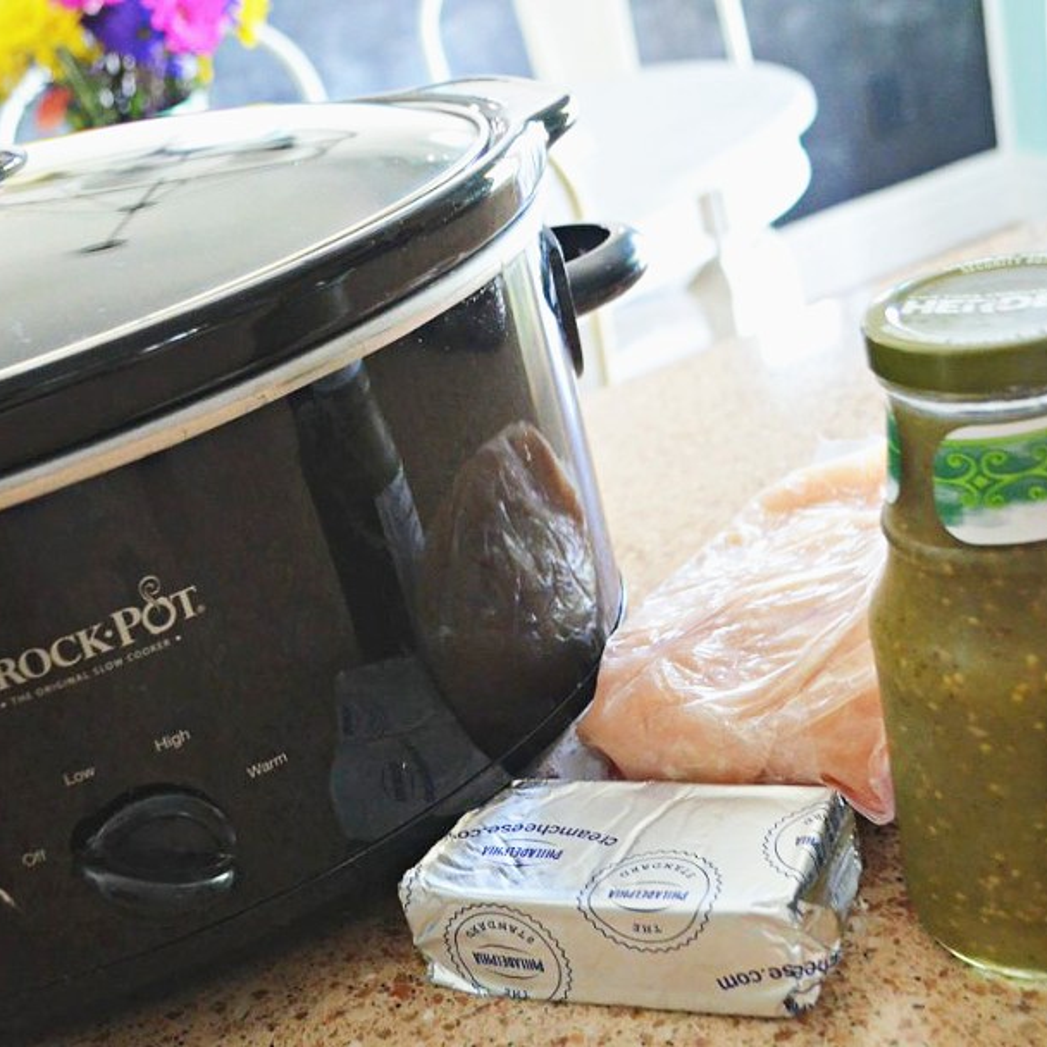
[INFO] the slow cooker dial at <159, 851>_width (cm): 4.3
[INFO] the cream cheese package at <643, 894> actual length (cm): 11.7
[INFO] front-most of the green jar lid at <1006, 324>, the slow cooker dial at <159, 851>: green jar lid
